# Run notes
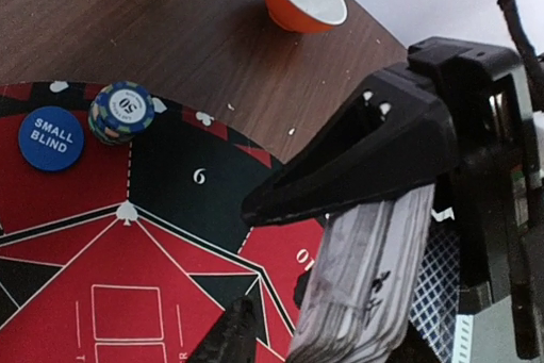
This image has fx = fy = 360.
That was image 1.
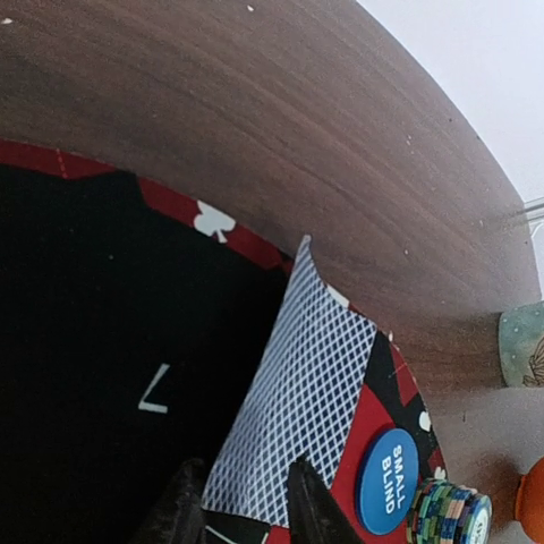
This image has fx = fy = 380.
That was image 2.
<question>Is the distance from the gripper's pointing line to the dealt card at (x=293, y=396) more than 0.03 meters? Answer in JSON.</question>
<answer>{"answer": false}</answer>
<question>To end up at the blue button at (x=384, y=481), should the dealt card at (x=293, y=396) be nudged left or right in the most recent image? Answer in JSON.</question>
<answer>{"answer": "right"}</answer>
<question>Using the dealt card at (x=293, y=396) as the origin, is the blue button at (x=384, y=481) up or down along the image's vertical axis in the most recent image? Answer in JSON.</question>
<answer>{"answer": "down"}</answer>
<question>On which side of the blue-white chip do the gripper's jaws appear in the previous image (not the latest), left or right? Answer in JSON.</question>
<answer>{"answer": "right"}</answer>
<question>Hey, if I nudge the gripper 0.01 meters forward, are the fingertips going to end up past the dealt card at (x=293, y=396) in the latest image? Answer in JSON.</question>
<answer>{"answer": false}</answer>
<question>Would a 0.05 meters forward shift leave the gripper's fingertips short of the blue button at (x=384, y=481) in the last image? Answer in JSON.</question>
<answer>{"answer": false}</answer>
